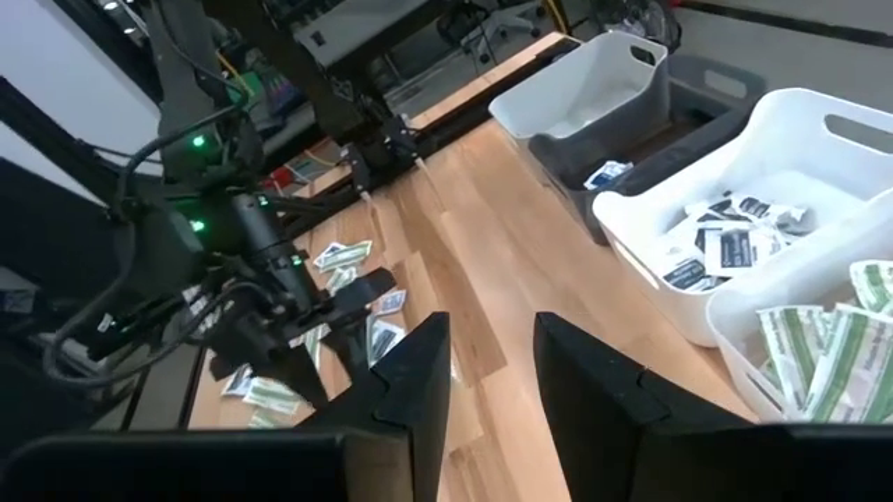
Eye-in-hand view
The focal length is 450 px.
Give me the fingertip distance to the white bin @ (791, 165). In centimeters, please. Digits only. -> 41.7
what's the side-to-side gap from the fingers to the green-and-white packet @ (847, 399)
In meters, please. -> 0.208 right
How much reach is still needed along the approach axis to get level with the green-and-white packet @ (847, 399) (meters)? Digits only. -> 0.108
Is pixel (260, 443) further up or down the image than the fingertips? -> down
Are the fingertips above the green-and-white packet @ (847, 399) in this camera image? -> yes
